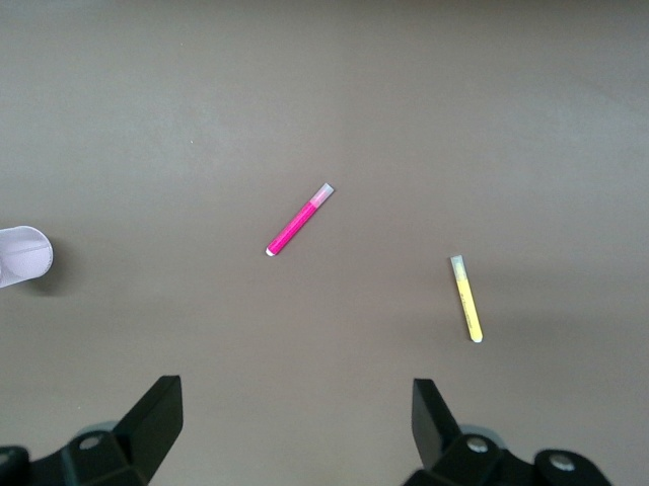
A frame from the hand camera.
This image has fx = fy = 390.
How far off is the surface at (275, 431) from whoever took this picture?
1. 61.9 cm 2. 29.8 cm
1. 61.9 cm
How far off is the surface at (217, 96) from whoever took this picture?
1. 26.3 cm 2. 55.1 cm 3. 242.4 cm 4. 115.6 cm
2. 55.1 cm
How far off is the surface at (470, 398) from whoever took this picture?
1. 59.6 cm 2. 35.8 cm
1. 59.6 cm
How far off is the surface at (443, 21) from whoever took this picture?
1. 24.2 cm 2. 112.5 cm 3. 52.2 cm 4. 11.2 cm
3. 52.2 cm
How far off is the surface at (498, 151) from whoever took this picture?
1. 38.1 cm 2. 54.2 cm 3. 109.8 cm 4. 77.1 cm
2. 54.2 cm
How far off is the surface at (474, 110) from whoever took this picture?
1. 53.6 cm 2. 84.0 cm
1. 53.6 cm
